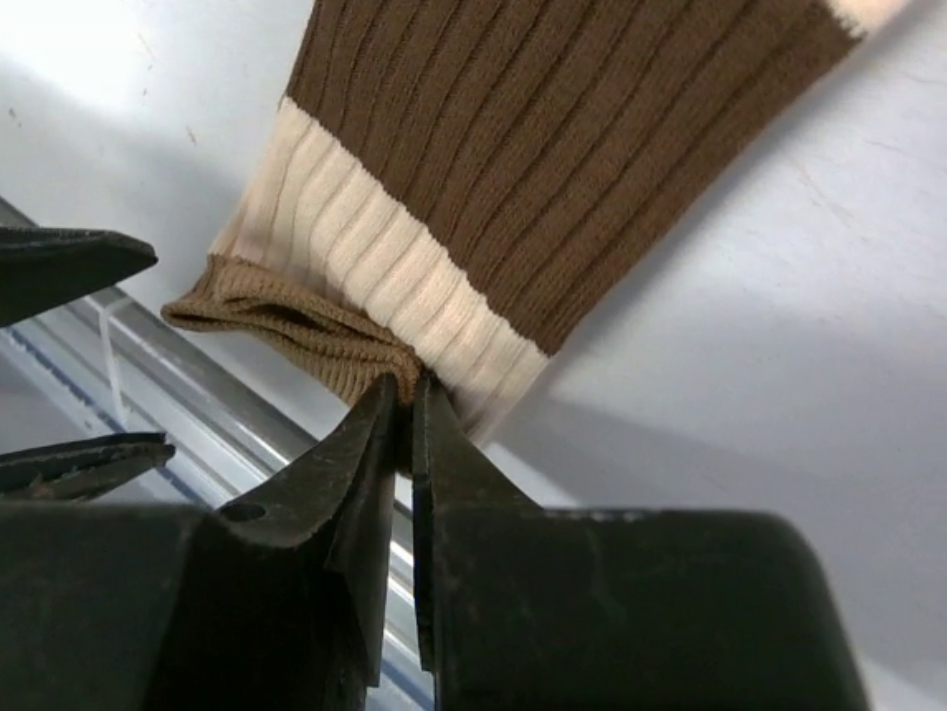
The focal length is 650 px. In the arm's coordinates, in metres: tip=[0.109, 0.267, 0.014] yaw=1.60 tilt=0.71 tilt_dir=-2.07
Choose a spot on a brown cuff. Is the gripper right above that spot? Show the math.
Brown cuff: pixel (237, 296)
Spot straight below the gripper: (429, 374)
Error right in the picture: about -0.042 m
Error up in the picture: about 0.016 m
Picture right, in the arm's axes = (cos(yaw), sin(yaw)) = (cos(1.60), sin(1.60)) = (-0.029, 1.000)
Picture up, in the arm's axes = (-sin(yaw), cos(yaw)) = (-1.000, -0.029)
Move = error right * picture right + error up * picture up = -0.042 * (-0.029, 1.000) + 0.016 * (-1.000, -0.029) = (-0.015, -0.042) m
Target = tip + move = (0.109, 0.267) + (-0.015, -0.042) = (0.094, 0.225) m
Distance to move = sqrt((-0.015)^2 + (-0.042)^2) = 0.045 m
Lined up (within 0.02 m)? 0.045 >= 0.02, so no
